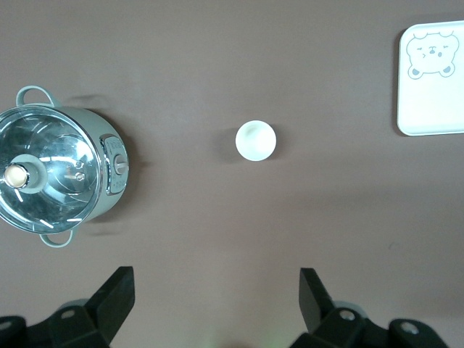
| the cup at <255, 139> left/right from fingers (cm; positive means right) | 5.3 |
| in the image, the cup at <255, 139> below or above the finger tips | above |
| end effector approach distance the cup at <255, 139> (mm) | 425 |
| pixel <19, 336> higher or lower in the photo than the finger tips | lower |
